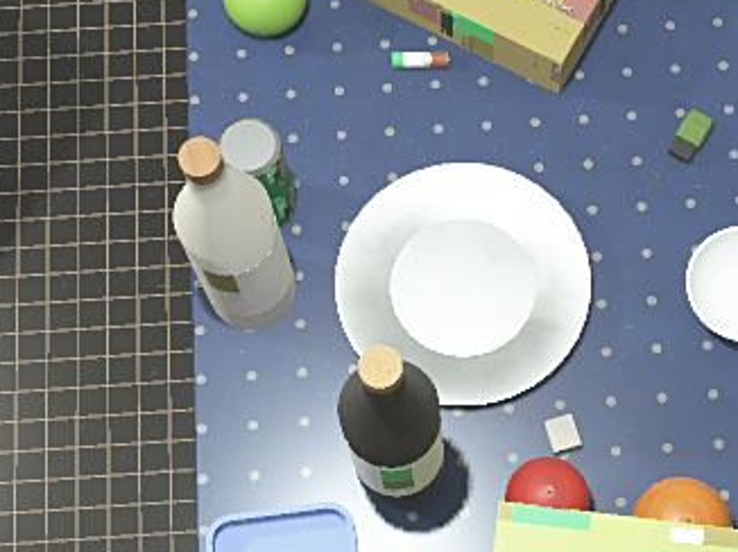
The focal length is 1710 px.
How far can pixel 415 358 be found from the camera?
1464 mm

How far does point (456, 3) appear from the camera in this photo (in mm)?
1508

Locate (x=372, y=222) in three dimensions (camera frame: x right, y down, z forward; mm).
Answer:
(3, -47, 1500)

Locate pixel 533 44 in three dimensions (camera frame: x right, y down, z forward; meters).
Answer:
(0.143, -0.202, 1.492)

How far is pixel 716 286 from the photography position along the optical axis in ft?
4.835

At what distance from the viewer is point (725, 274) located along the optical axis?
1.477 m

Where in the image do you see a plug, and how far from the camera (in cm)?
(689, 136), 150.9 cm

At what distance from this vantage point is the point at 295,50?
61.93 inches

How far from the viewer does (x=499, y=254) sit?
58.86 inches

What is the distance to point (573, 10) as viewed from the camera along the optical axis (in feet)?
4.920

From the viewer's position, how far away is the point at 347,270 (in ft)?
4.876

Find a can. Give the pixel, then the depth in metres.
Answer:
[261,161], 1.395 metres
